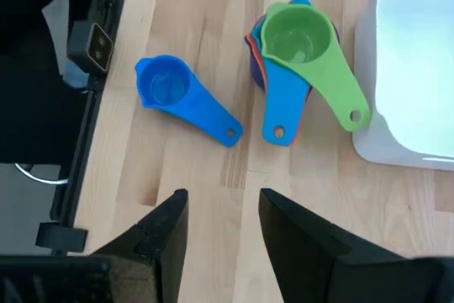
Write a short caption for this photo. Colorful measuring cups below a robot gripper
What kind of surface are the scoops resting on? A light wooden tabletop
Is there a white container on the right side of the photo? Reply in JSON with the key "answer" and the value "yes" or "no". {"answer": "yes"}
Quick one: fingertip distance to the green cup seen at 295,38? 24 centimeters.
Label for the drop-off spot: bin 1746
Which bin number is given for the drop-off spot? Bin 1746
